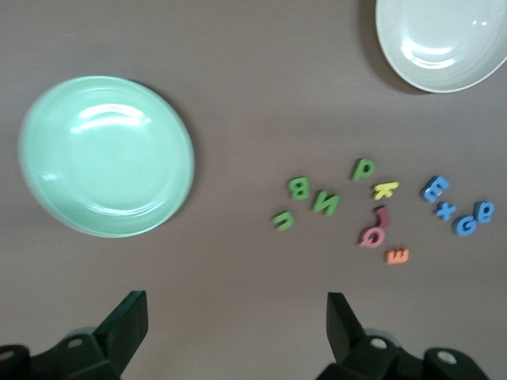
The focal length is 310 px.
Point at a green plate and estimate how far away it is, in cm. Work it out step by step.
Pixel: (106, 152)
Endpoints: (20, 156), (193, 156)
Size in the image = 193 - 20 = 173 px
Real size ~ 20.4 cm
Distance from the camera = focal length * real size / size in the image = 310 * 20.4 / 173 = 36.6 cm
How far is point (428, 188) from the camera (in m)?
0.453
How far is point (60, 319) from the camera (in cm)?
45.6
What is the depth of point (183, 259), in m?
0.450
